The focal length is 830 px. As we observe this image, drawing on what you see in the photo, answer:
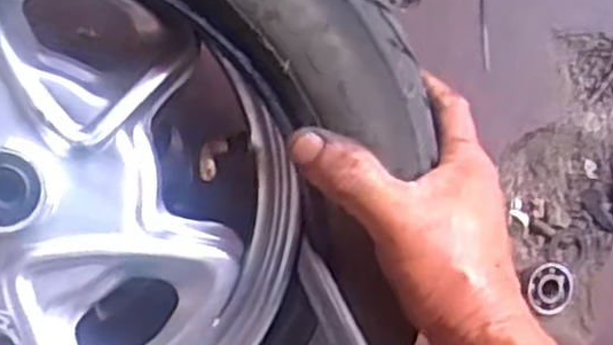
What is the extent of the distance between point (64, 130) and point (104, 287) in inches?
3.05

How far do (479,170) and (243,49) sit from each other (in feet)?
0.39

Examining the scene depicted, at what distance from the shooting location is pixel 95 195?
391 millimetres

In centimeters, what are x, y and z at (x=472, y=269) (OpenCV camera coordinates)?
(7.1, 4.2, 35.4)

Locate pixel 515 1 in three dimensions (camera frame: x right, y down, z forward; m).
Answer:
(0.128, -0.105, 0.511)

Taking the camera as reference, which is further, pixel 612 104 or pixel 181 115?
pixel 612 104

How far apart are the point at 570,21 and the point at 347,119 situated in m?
0.22

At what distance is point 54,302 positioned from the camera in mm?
392

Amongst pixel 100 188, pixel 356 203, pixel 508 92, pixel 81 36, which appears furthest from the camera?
pixel 508 92

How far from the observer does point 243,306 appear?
40.9 centimetres

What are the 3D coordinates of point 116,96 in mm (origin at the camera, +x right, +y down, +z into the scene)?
(-89, -35, 391)

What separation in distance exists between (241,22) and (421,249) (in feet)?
0.41

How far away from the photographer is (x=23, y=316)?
386 millimetres

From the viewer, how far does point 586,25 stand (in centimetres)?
52.1

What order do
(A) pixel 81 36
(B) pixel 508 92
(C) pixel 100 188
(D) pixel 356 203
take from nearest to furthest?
(D) pixel 356 203, (C) pixel 100 188, (A) pixel 81 36, (B) pixel 508 92

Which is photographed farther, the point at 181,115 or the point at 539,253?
the point at 539,253

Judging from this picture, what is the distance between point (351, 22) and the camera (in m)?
0.36

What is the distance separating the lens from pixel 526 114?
51.2cm

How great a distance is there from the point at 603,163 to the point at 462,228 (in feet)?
0.70

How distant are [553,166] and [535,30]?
0.287 feet

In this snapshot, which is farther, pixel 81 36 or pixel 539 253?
pixel 539 253

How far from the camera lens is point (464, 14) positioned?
507 mm

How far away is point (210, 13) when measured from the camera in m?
0.36
